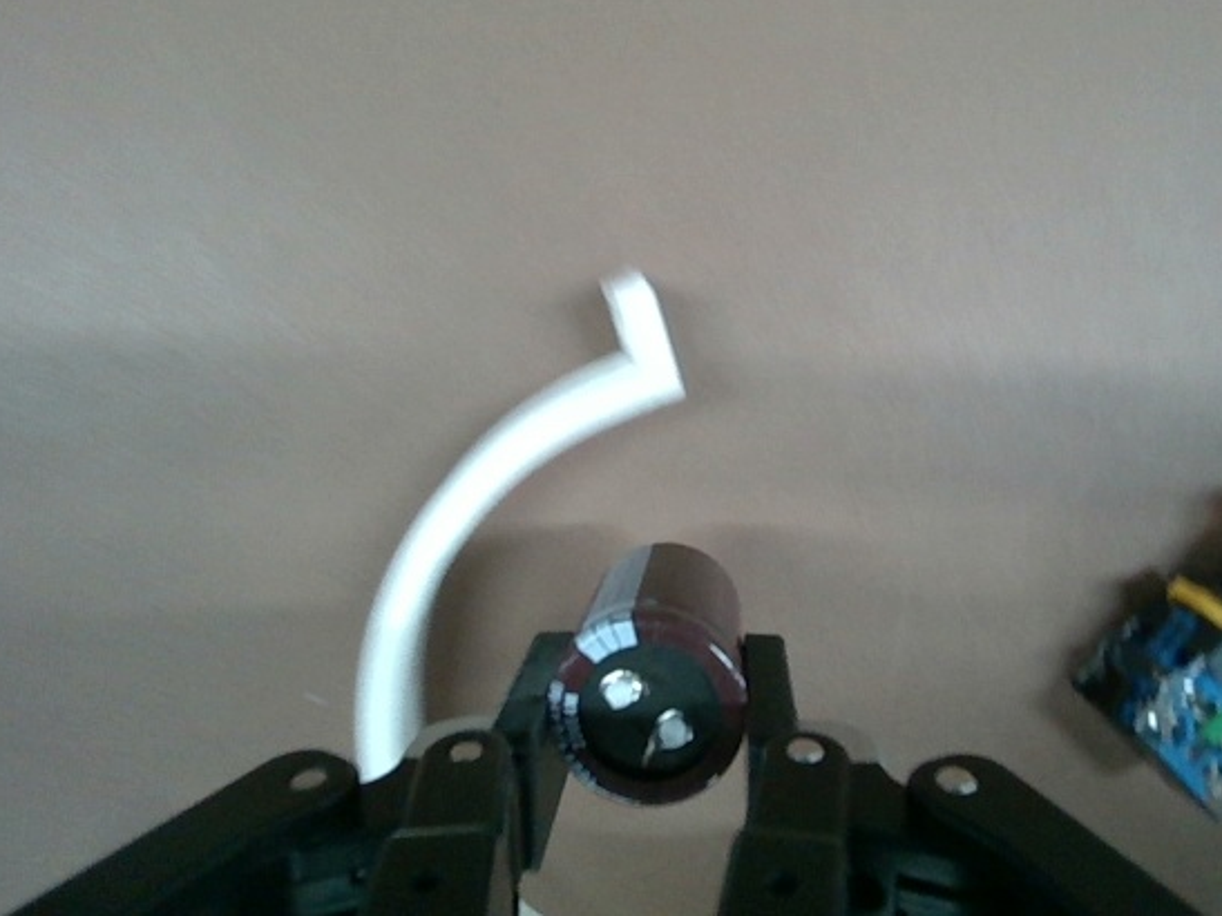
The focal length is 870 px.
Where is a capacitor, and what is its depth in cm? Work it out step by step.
Location: (653, 666)
Opposite edges: (578, 633), (745, 719)
Span in pixels = sqrt((745 - 578)^2 + (719 - 633)^2) = 188 px
Real span ≈ 2.8 cm
Depth = focal length * real span / span in pixels = 870 * 2.8 / 188 = 13.0 cm
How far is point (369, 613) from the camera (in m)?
0.202
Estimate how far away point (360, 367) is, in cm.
19.9
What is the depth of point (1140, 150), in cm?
22.5
